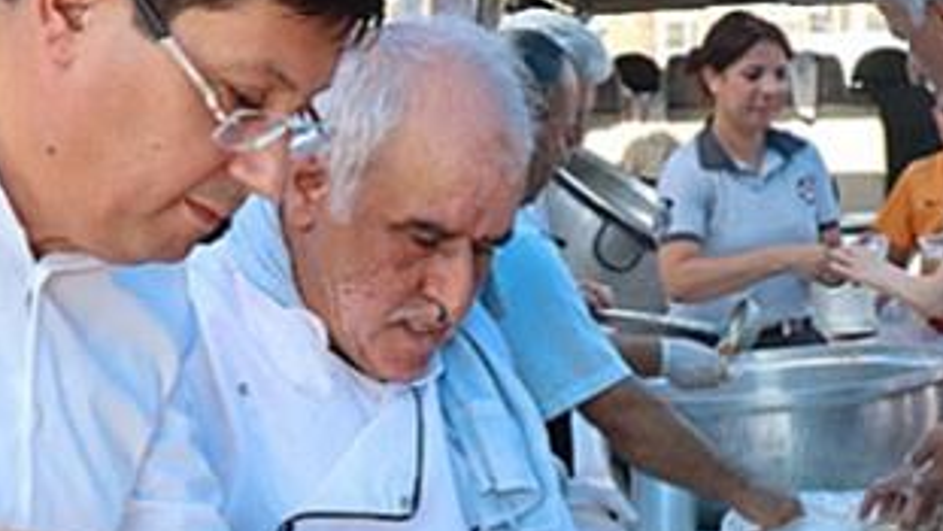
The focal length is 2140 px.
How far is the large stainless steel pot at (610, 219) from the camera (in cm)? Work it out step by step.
Opposite edges: (607, 159), (607, 305)
True span ≈ 35.1 cm
Apparent span = 305 − 159 = 146 px
Distance from the camera = focal length × true span ÷ apparent span = 2140 × 35.1 ÷ 146 = 514.5 cm
